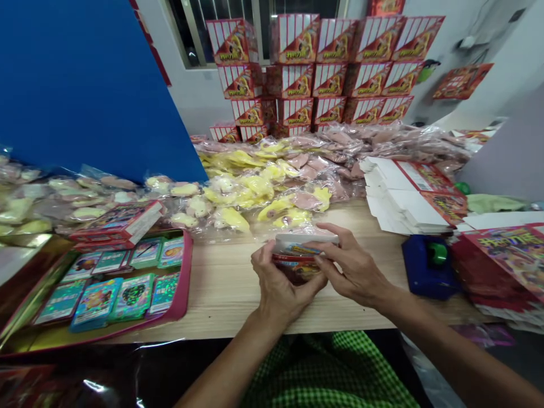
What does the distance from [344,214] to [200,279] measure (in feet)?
1.54

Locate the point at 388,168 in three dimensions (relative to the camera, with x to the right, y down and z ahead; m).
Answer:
(0.380, -0.152, 0.566)

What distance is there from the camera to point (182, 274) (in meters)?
0.37

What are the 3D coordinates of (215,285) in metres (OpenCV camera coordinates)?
(-0.123, 0.238, 0.395)

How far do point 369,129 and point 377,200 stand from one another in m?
0.49

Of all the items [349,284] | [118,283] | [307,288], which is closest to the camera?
[349,284]

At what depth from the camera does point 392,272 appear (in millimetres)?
399

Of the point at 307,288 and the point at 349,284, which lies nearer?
the point at 349,284

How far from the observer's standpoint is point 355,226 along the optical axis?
0.52 meters

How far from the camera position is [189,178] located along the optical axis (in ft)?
2.03

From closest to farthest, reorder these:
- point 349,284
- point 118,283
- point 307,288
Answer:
point 349,284 < point 307,288 < point 118,283

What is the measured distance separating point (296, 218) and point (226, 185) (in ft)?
0.79

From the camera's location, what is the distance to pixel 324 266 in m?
0.25

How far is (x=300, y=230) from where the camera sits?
0.48 meters

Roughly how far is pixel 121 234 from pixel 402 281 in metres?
0.62

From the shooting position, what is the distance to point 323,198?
56.8 cm

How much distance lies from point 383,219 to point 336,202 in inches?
7.10

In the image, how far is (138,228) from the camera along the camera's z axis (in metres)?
0.42

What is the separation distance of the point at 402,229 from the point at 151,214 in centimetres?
62.7

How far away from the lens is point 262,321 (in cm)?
24.9

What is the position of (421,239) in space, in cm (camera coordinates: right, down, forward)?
(34.6, 10.8, 39.5)

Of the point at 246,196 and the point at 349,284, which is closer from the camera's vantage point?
the point at 349,284
